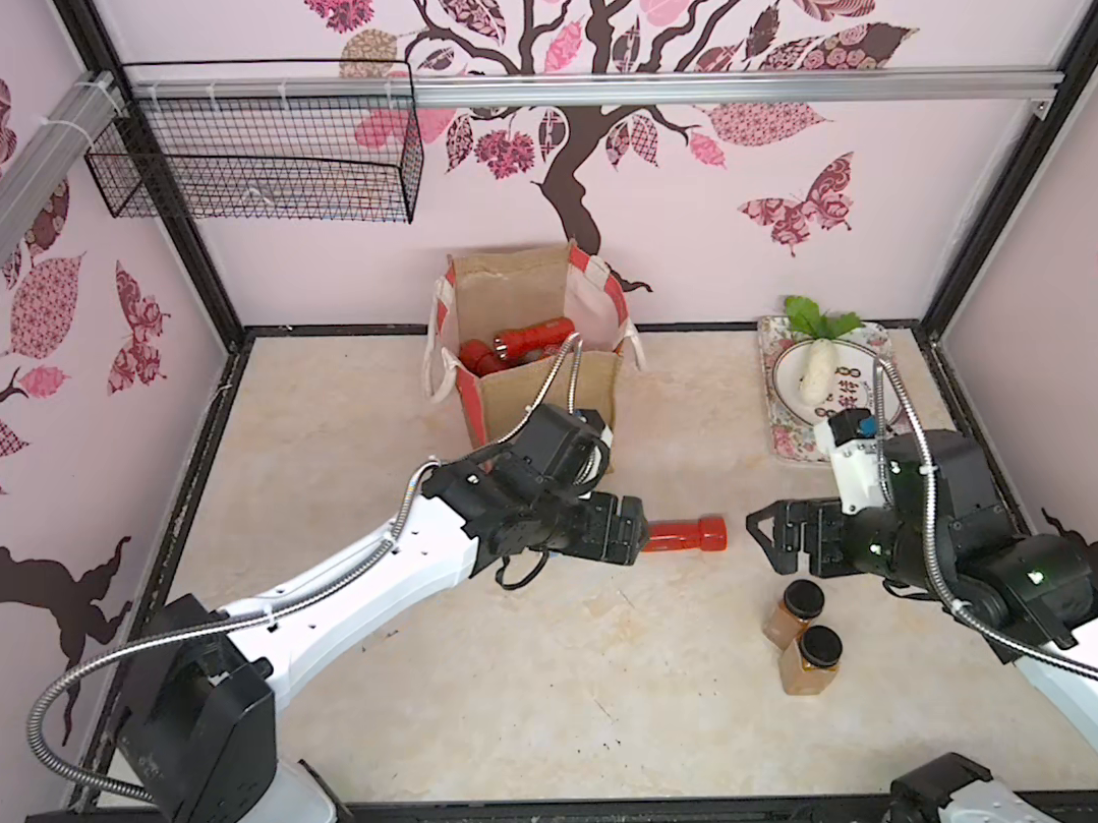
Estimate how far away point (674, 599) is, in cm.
93.8
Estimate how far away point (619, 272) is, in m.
1.22
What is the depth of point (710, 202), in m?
1.12
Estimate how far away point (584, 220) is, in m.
1.14
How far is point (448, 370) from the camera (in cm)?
88.0
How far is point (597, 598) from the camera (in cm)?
93.6
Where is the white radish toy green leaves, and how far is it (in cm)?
(823, 331), 119.1 cm
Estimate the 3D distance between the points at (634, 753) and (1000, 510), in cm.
48.4
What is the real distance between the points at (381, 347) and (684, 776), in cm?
77.5
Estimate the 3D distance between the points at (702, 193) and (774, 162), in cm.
11.0
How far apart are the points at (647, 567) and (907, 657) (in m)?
0.33
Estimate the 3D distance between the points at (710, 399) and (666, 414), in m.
0.08
